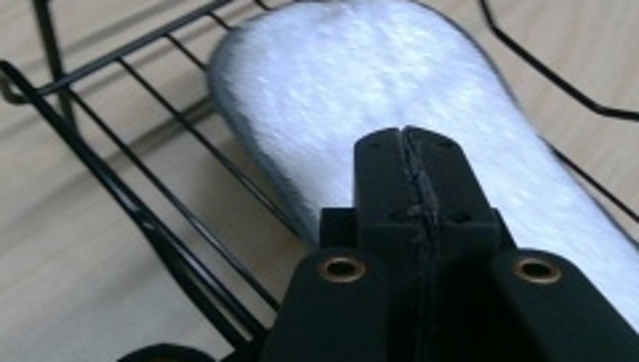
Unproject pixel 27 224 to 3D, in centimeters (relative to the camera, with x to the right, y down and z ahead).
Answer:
(-8.7, 1.3, 17.9)

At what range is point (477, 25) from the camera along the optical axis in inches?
10.67

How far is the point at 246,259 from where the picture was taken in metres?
0.187

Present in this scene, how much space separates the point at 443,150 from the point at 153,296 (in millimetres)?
112

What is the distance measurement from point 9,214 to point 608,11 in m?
0.296

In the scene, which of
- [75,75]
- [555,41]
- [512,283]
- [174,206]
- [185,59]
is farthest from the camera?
[555,41]

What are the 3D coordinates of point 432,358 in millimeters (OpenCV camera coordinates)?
(16, 25, 83)

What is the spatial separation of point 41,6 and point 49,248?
0.072 metres

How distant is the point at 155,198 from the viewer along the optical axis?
7.56 inches

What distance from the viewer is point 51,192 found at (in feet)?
0.610

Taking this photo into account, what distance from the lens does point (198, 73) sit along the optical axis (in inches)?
8.75

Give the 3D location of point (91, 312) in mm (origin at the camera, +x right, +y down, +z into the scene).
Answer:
(-64, 37, 170)

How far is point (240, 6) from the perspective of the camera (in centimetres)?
24.4

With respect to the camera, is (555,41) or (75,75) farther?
(555,41)

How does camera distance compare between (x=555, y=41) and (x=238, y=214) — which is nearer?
(x=238, y=214)

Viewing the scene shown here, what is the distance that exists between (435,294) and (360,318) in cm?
2.1

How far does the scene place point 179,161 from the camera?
201 mm

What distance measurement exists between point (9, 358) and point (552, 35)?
0.261 m

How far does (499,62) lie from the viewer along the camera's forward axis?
26.0 centimetres

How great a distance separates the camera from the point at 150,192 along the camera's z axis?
0.193 metres

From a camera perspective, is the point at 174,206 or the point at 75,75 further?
the point at 174,206

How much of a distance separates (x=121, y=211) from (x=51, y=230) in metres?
0.020

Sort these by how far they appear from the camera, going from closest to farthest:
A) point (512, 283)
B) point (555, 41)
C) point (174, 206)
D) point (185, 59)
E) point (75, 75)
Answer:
point (512, 283) < point (75, 75) < point (174, 206) < point (185, 59) < point (555, 41)
